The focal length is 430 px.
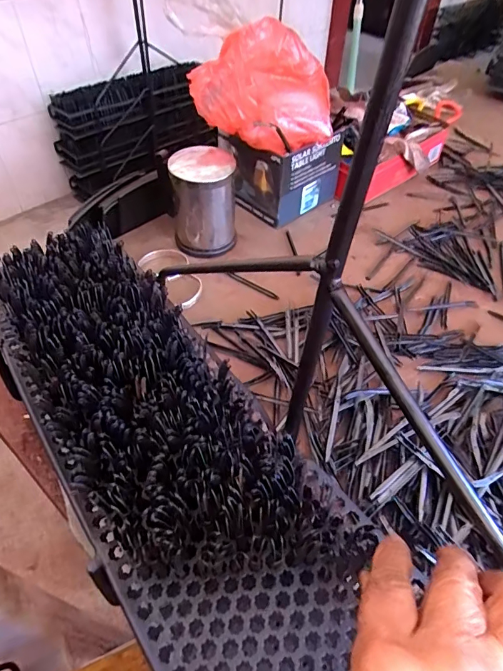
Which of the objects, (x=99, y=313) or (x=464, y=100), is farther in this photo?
(x=464, y=100)

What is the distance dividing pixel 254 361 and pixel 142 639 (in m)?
0.277

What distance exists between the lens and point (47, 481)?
0.381 metres

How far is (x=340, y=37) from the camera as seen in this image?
81.17 inches

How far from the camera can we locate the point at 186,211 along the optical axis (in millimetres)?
542

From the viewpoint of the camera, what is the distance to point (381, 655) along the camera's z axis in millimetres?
143

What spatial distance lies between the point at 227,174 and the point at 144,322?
0.855 ft

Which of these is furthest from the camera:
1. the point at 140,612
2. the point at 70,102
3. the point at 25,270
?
the point at 70,102

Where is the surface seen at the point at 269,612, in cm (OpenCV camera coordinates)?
(1.0, 14.9, 23.2)

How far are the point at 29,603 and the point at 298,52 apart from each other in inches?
25.14

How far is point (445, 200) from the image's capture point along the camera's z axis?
67.1cm

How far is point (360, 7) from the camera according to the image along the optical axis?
183.9cm

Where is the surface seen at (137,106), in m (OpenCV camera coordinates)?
(-0.381, -0.767, 1.446)

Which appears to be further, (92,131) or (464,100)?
(92,131)

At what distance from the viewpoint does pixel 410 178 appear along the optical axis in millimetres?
714

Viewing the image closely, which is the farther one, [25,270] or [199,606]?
[25,270]

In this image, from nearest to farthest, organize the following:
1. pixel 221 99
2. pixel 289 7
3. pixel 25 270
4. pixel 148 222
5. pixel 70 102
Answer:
pixel 25 270
pixel 221 99
pixel 148 222
pixel 70 102
pixel 289 7

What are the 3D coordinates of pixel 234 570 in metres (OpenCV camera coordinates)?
(-0.010, 0.135, 0.248)

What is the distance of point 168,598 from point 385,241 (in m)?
0.522

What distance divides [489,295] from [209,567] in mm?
473

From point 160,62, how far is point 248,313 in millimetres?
1438

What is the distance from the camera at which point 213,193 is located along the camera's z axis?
0.515 m

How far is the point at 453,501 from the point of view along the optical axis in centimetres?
34.7
